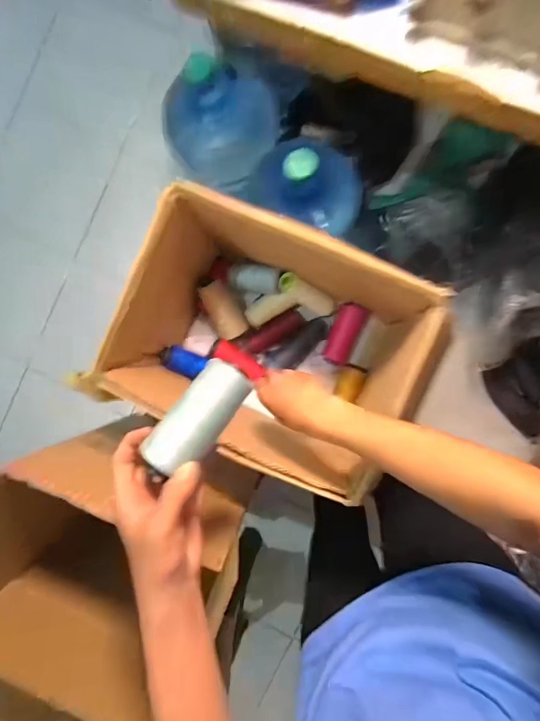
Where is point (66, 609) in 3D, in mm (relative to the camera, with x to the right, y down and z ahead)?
(-319, 391, 587)

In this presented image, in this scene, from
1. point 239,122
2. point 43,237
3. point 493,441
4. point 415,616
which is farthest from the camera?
point 43,237

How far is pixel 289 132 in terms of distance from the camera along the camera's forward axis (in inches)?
38.47

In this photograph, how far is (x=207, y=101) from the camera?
2.613 ft

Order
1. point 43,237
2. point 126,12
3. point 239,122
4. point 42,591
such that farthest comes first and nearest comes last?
point 43,237 → point 126,12 → point 239,122 → point 42,591

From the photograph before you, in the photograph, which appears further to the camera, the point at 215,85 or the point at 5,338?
the point at 5,338

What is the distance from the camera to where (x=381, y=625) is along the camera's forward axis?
0.460m

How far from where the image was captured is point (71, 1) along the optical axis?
4.860 ft

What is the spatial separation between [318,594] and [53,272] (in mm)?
2101

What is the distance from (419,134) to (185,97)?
0.511m

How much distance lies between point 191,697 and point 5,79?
2081mm

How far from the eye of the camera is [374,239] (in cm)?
103.5

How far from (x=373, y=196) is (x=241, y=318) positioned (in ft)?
1.687

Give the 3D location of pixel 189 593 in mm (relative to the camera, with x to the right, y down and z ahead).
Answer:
(-66, 192, 308)

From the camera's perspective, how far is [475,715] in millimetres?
317

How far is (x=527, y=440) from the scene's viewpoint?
113.4cm

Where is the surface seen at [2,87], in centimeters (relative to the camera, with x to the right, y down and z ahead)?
(-107.0, -108.8, 149.5)

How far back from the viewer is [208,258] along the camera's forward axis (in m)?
0.706

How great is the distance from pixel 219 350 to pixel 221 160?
0.562 meters

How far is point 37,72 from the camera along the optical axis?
1.557 metres

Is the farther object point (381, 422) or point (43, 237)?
point (43, 237)

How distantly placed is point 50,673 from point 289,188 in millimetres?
948

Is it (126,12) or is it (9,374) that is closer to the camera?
(126,12)
